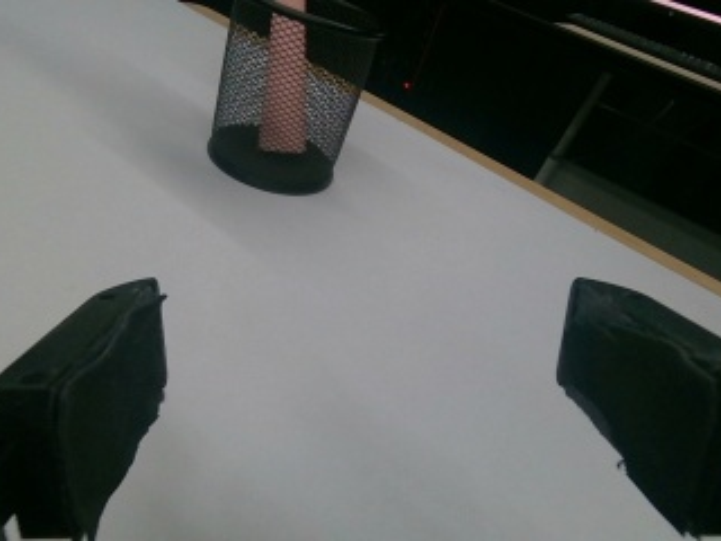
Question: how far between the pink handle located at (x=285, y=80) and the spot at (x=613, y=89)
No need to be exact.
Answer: 1.51 m

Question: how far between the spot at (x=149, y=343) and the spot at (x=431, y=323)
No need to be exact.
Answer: 0.17 m

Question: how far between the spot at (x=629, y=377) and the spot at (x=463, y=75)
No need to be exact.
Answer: 1.83 m

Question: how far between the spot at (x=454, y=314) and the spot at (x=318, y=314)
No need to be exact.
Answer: 0.07 m

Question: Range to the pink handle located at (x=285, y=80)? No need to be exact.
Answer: 0.26 m

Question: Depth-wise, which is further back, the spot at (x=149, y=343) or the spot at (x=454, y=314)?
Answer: The spot at (x=454, y=314)

